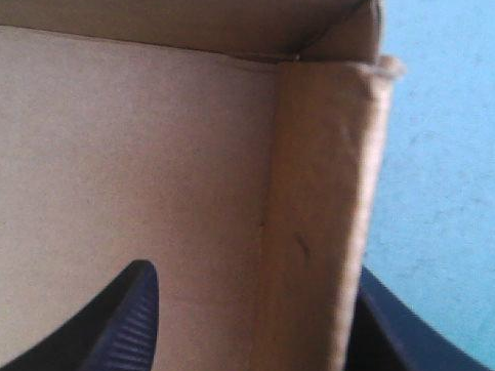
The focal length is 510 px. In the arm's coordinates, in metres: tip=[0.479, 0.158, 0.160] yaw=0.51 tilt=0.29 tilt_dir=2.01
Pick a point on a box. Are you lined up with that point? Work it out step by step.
Box: pixel (123, 107)
Going straight down, the gripper lands at: (241, 235)
Error right in the image ≈ -0.044 m
Error up in the image ≈ 0.049 m
Image right, in the arm's axes = (cos(yaw), sin(yaw)) = (cos(0.51), sin(0.51)) = (0.873, 0.488)
Image up, in the arm's axes = (-sin(yaw), cos(yaw)) = (-0.488, 0.873)
Move = error right * image right + error up * image up = -0.044 * (0.873, 0.488) + 0.049 * (-0.488, 0.873) = (-0.062, 0.021) m
Goal = tip + move = (0.479, 0.158) + (-0.062, 0.021) = (0.417, 0.179) m
Distance to move = sqrt((-0.062)^2 + 0.021^2) = 0.065 m
Lined up (within 0.02 m)? 0.065 >= 0.02, so no
